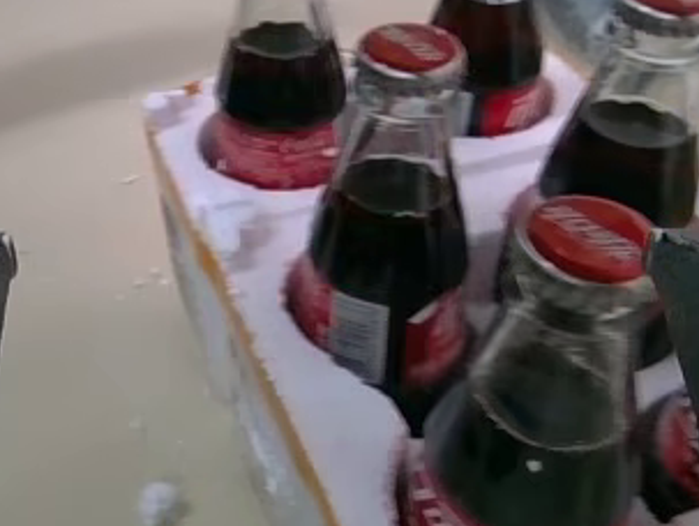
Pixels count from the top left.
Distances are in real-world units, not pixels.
Please estimate how far the spot at pixel (589, 439) lies from the spot at pixel (273, 74).
Answer: roughly 16.6 cm
Please estimate how far the spot at pixel (423, 522) lies from the spot at pixel (515, 314).
Answer: roughly 6.2 cm
Please estimate how far the spot at pixel (185, 317) lies from the spot at pixel (630, 77).
Answer: roughly 22.2 cm
Which lies at the greater depth: the spot at pixel (630, 77) or the spot at pixel (185, 317)?
Answer: the spot at pixel (185, 317)
What is the range offset of the spot at pixel (423, 522) behind the spot at pixel (515, 314)?
Answer: roughly 3.2 cm
